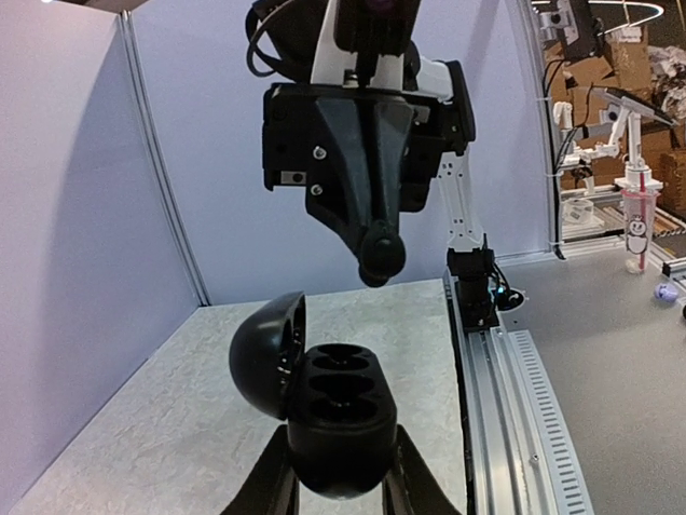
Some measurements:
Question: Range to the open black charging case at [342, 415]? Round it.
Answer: 0.07 meters

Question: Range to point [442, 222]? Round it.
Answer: 0.88 meters

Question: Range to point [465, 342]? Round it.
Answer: 0.62 meters

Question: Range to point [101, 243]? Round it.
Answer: 0.73 meters

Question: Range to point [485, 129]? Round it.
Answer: 0.77 meters

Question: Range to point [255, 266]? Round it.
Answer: 1.03 meters

